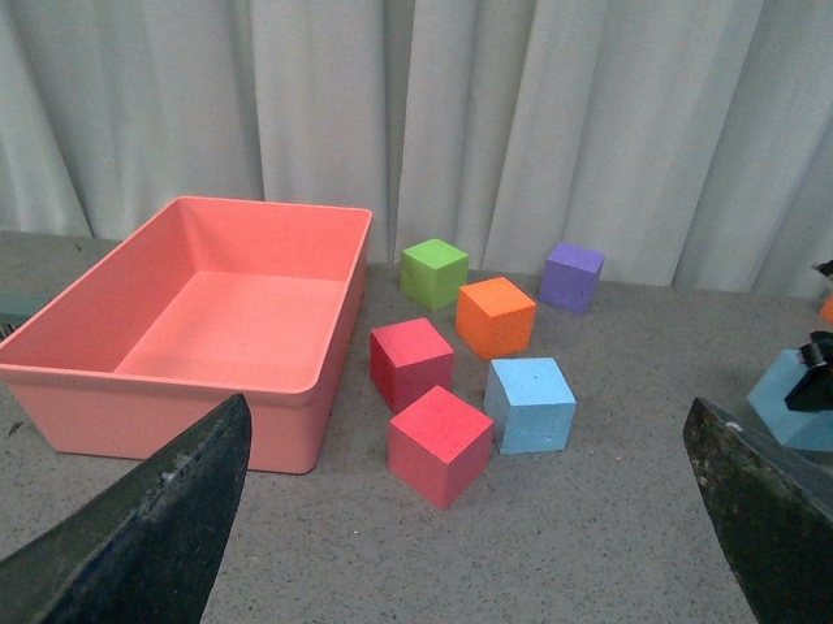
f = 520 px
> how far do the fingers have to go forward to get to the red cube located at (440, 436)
219 millimetres
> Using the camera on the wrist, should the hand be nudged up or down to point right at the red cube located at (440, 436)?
down
